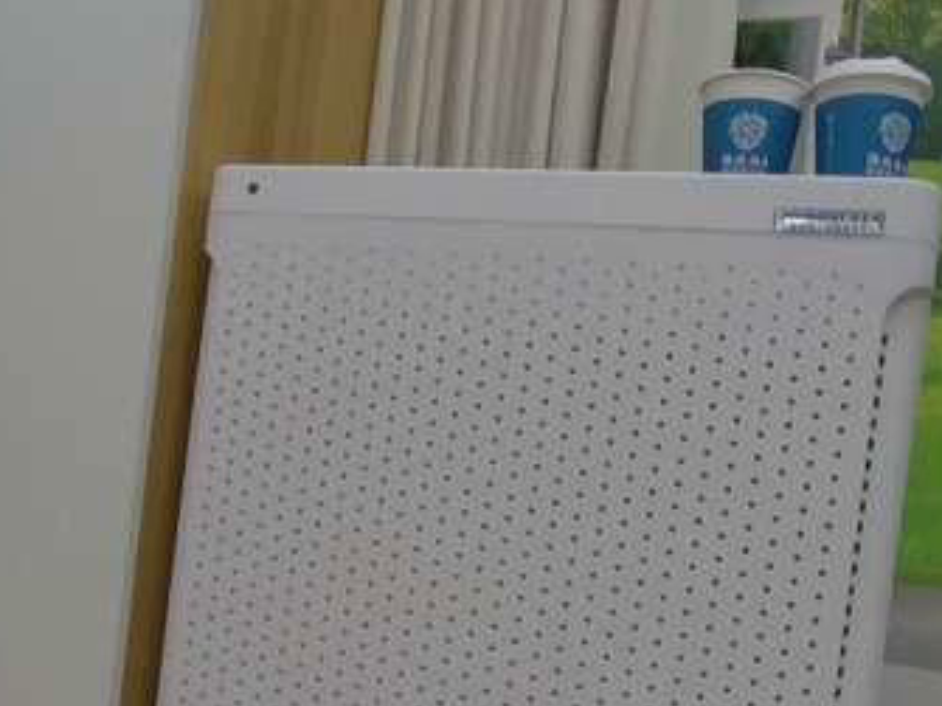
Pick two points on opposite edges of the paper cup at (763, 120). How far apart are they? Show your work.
True span: about 7.3 cm
Edges: (704, 120), (799, 120)
Span in the image = 799 - 704 = 95 px
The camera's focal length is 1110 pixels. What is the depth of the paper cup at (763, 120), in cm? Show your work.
Distance from the camera = focal length * true span / span in the image = 1110 * 7.3 / 95 = 85.3 cm
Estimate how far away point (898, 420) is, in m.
0.730
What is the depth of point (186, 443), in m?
0.931
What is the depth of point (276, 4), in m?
1.012
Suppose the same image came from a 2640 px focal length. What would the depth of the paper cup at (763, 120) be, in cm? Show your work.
Distance from the camera = focal length * true span / span in the image = 2640 * 7.3 / 95 = 202.9 cm
